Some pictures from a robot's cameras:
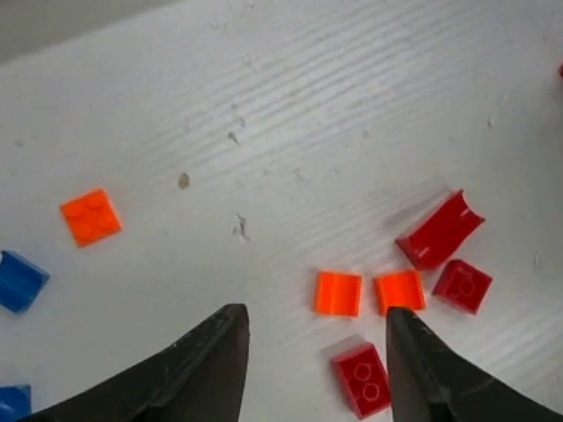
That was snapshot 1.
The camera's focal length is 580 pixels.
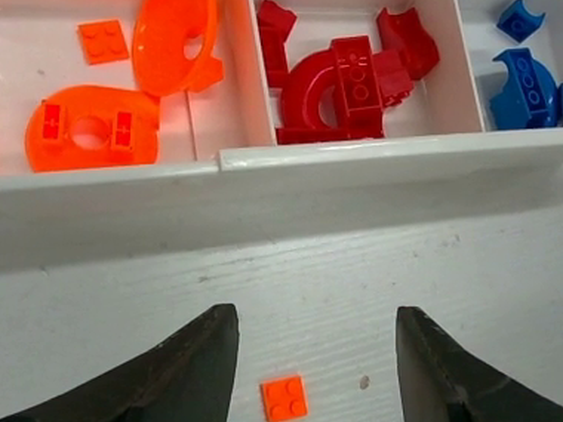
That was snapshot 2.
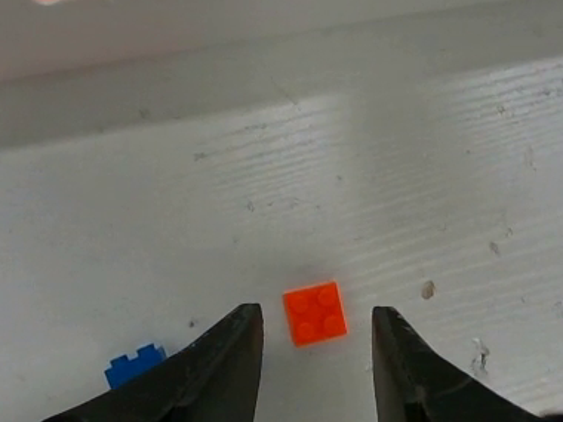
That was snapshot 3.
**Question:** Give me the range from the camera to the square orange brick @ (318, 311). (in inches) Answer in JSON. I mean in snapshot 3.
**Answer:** {"value_in": 6.7}

